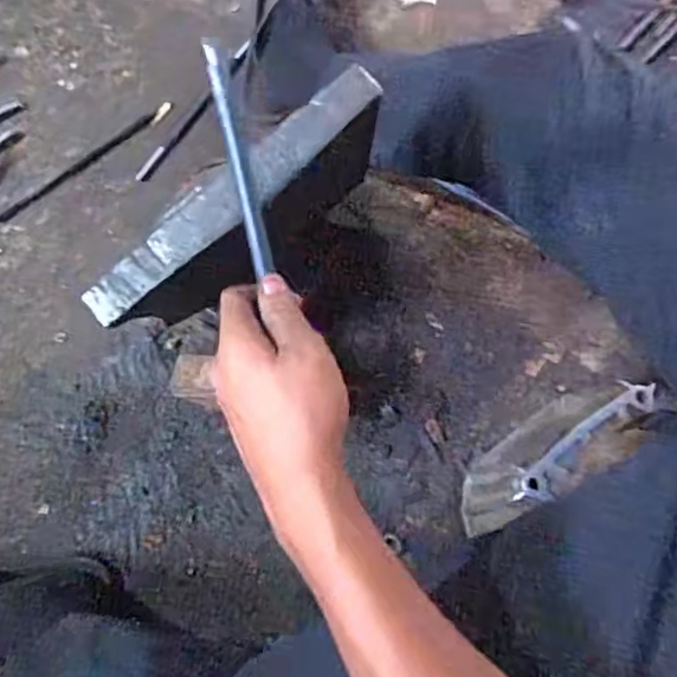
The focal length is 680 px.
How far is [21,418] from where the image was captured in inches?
31.92

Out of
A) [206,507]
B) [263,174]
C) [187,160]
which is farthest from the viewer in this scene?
[187,160]

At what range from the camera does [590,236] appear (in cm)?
93.9

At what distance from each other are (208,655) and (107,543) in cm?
16.8

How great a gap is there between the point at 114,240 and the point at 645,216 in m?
0.706

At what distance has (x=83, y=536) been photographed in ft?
2.539

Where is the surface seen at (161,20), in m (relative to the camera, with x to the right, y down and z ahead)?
(-0.277, -0.500, 1.022)

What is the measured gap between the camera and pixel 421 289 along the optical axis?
0.934m

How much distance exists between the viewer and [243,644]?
0.737m

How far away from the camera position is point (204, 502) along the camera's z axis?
0.815 meters

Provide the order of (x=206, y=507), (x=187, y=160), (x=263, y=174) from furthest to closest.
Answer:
(x=187, y=160) > (x=206, y=507) > (x=263, y=174)

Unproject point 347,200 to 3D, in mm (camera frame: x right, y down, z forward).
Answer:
(12, -192, 942)

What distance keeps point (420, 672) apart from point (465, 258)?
2.281 feet

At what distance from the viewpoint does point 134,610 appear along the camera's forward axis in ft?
2.443

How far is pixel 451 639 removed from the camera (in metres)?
0.343

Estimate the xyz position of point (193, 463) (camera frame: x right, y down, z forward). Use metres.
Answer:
(-0.176, 0.151, 0.827)

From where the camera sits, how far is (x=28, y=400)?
32.19 inches

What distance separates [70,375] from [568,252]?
669 mm

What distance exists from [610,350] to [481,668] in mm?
646

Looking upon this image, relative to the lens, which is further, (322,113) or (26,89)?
(26,89)

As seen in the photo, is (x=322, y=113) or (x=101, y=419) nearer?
(x=322, y=113)

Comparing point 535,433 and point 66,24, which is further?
point 66,24
